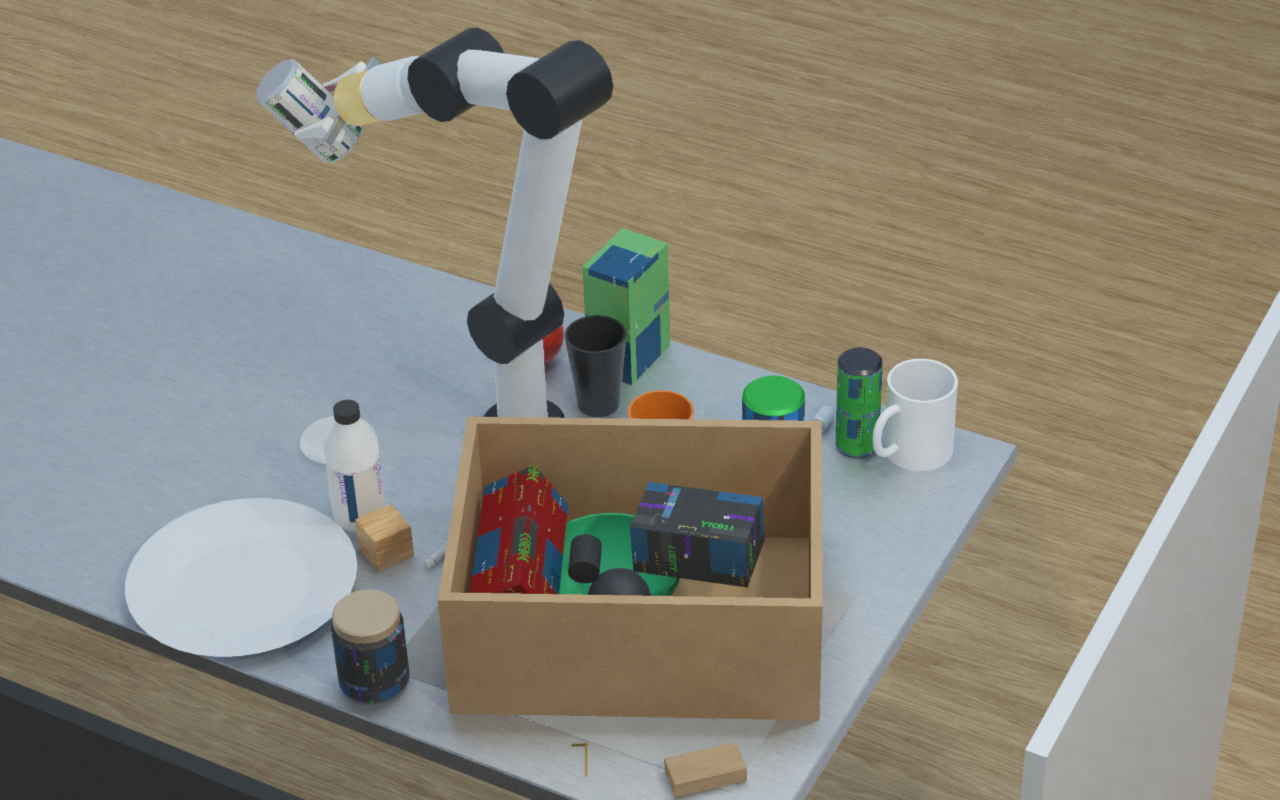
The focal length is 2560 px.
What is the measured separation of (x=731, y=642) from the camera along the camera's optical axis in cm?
268.1

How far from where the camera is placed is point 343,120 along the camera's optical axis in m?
2.998

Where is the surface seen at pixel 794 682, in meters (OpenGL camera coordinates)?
(0.164, -0.300, -2.714)

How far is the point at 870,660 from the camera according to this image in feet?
9.244

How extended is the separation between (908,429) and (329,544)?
69.3 cm

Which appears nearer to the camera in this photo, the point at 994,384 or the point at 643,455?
the point at 643,455

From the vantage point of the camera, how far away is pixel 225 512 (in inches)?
118.52

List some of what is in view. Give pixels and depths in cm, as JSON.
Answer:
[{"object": "block", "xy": [705, 769], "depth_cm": 267.1}, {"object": "jar", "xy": [369, 646], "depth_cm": 272.8}]

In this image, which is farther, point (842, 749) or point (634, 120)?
point (634, 120)

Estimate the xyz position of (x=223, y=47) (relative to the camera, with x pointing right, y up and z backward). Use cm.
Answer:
(-86.8, 73.5, -533.3)

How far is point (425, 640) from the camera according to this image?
9.379 feet

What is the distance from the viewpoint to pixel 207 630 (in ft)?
9.429

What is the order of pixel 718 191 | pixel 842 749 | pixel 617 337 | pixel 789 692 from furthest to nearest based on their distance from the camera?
1. pixel 718 191
2. pixel 842 749
3. pixel 617 337
4. pixel 789 692

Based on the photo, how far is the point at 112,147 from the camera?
5.051 metres

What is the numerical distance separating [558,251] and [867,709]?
4.196 feet

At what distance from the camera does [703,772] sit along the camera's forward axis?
8.752ft

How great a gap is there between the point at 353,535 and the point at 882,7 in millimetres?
2731

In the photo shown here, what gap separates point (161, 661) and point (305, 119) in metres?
1.205
